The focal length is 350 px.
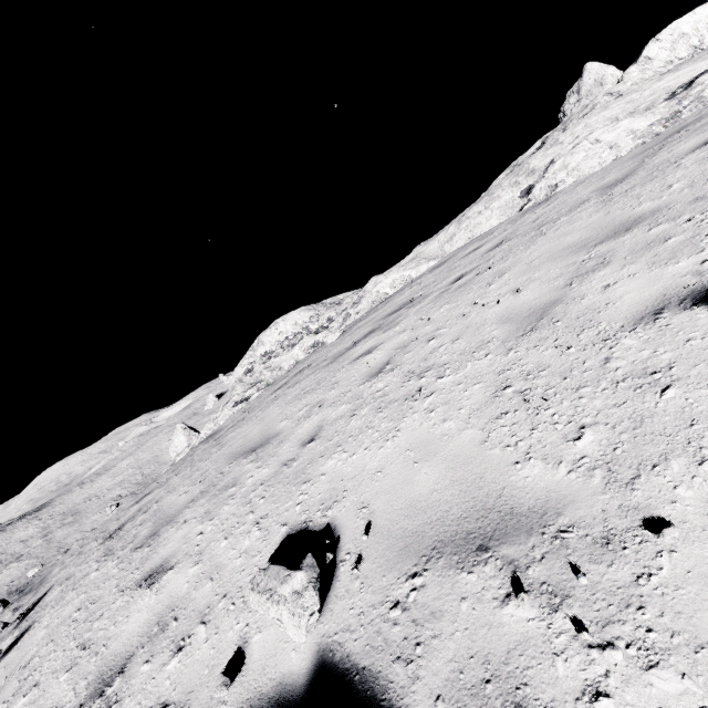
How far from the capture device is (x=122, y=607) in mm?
3928

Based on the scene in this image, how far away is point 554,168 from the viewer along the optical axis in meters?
8.80

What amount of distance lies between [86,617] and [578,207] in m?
9.24

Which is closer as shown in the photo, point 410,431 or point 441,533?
point 441,533

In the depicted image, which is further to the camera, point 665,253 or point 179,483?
point 179,483

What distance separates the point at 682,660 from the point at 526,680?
59 centimetres

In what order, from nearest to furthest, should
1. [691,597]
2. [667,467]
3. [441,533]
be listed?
[691,597] < [667,467] < [441,533]

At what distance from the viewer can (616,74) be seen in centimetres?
1709

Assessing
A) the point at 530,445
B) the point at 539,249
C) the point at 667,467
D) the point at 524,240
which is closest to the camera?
the point at 667,467

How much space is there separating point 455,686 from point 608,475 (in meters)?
1.37

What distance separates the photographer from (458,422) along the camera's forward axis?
10.5ft

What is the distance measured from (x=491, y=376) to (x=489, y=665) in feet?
7.57

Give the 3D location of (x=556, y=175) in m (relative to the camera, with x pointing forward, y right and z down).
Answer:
(8.59, 4.92, -4.33)

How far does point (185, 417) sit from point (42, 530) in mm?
26536

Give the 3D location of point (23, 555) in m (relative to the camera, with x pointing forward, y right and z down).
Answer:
(47.31, -44.13, 26.98)

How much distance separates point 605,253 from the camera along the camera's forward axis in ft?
13.4

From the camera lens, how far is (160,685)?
2703mm

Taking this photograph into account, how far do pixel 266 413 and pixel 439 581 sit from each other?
17.4 ft

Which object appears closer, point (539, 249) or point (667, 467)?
point (667, 467)

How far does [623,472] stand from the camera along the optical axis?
2.00 m

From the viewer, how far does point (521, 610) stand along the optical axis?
68.7 inches

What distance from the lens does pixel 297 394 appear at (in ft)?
21.9

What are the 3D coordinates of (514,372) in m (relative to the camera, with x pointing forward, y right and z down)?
(3.30, 1.50, 0.17)
